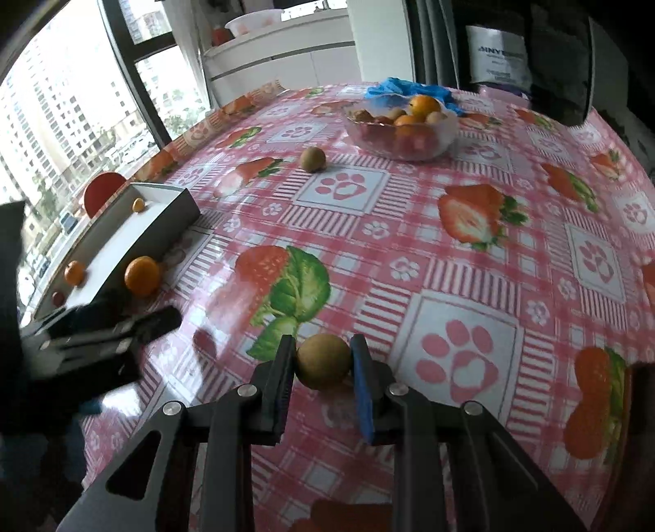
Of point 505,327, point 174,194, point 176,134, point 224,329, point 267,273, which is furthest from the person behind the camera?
point 176,134

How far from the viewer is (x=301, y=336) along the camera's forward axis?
145 mm

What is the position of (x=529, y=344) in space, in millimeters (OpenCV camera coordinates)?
(122, 38, 107)

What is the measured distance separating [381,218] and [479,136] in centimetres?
22.4

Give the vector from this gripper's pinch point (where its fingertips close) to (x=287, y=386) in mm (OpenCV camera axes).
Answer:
(-14, 4, -39)

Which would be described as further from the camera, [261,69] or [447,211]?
[261,69]

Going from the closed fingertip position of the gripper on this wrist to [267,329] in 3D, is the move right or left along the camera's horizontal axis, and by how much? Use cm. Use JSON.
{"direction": "left", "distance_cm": 3.5}

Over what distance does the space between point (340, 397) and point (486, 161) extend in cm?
27.0

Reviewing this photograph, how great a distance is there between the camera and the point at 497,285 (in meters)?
0.133

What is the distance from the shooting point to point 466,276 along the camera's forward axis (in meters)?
0.142

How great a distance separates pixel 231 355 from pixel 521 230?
23.3cm

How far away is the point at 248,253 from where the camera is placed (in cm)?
19.5

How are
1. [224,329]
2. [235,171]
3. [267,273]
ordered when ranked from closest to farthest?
[224,329], [267,273], [235,171]

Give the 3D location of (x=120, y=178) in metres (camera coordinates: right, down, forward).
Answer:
(-1.118, -0.565, 0.978)

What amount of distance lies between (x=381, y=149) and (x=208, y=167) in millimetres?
259

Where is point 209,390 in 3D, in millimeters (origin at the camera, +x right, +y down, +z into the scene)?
(-69, 68, 134)

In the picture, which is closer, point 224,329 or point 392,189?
point 224,329

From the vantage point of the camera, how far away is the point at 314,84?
45.54 inches

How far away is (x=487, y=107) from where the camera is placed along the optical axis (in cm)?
31.0

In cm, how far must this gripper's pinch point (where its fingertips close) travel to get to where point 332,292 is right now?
4.1

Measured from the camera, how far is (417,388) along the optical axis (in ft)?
0.371

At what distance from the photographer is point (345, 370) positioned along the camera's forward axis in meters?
0.103

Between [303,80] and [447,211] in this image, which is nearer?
[447,211]

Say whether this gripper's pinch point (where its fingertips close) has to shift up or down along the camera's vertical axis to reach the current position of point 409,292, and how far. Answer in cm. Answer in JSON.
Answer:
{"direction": "up", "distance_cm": 2.9}

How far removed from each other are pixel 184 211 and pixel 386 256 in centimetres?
20.7

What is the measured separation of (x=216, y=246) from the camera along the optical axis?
0.689 ft

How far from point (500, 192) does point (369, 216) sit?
0.132m
